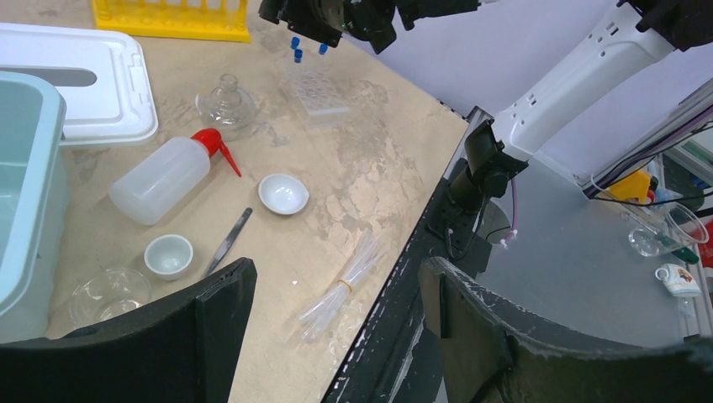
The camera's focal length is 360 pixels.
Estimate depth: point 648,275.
about 0.697 meters

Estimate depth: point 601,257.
about 0.675 meters

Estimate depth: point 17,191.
about 0.373 meters

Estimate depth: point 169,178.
about 0.403 meters

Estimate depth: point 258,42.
about 0.669 meters

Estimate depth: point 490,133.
about 0.504 meters

